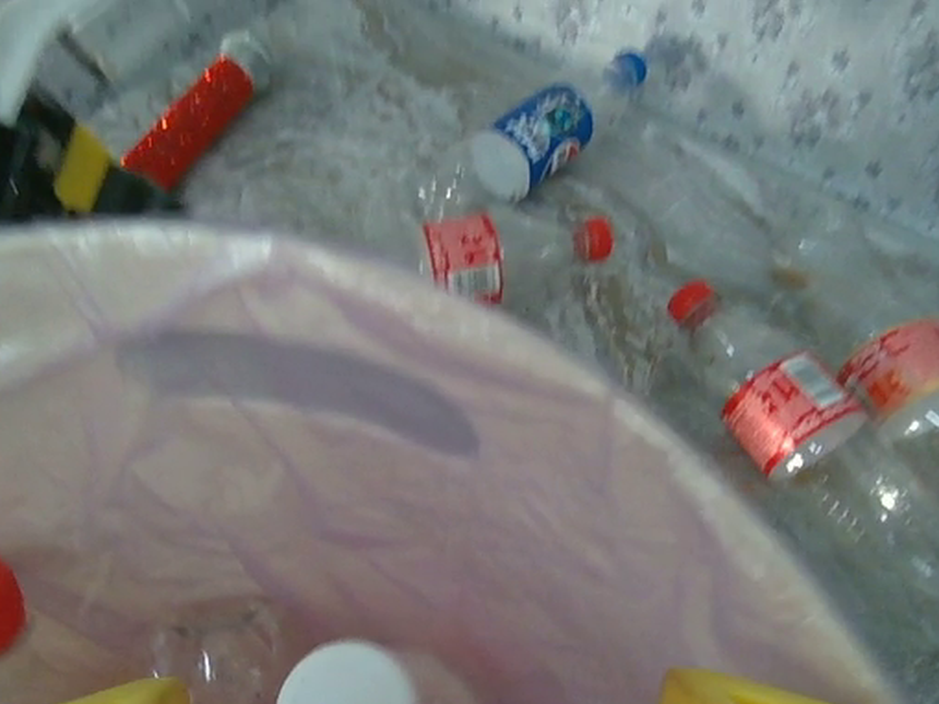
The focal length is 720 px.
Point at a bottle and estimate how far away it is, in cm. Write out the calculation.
Pixel: (797, 422)
Opposite edges: (790, 490), (867, 416)
Size in the image = sqrt((867 - 790)**2 + (490 - 416)**2) = 107 px
True size ~ 6.0 cm
Distance from the camera = focal length * true size / size in the image = 720 * 6.0 / 107 = 40.4 cm
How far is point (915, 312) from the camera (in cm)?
49.3
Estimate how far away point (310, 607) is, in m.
0.251
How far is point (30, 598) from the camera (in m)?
0.221
